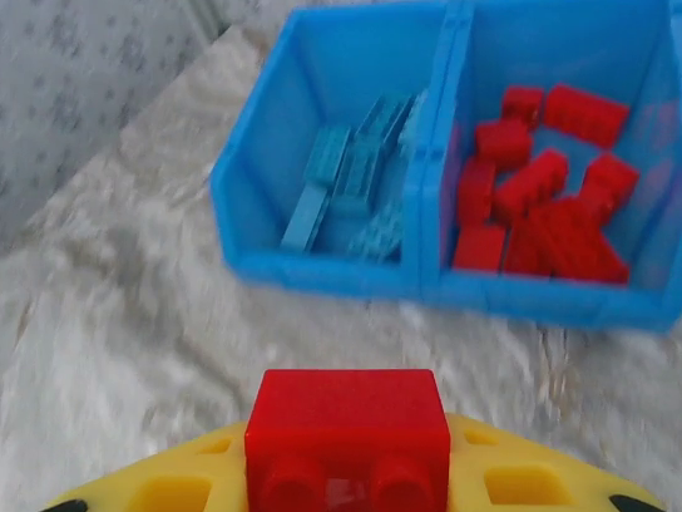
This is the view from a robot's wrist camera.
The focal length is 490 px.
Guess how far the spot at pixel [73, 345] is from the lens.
438 mm, roughly.
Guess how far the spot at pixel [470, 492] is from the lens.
64 mm, roughly.
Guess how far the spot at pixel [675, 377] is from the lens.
311 mm, roughly.
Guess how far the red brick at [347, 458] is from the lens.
72 mm, roughly.
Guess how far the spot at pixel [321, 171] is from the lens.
448 mm, roughly.
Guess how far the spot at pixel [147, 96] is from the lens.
676 mm, roughly.
